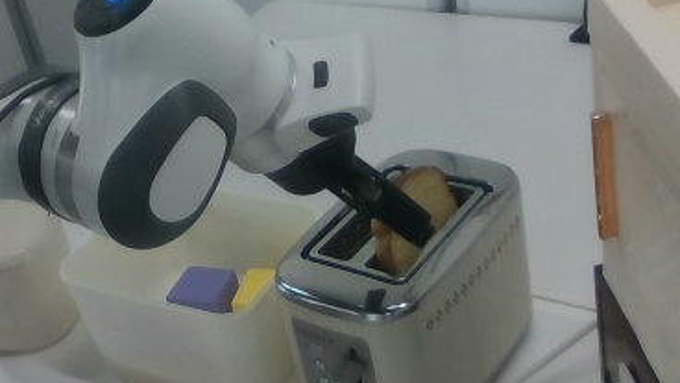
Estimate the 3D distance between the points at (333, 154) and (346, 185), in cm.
3.4
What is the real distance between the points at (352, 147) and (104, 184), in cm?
22.2
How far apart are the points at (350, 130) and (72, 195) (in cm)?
23.0
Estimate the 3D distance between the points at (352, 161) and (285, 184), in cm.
5.2
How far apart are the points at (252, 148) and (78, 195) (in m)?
0.13
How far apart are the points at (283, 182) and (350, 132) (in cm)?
6.2
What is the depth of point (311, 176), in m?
0.82
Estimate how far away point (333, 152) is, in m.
0.82
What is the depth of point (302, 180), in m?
0.82
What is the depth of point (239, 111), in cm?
74.2
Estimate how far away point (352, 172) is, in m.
0.84
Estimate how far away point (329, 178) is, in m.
0.83
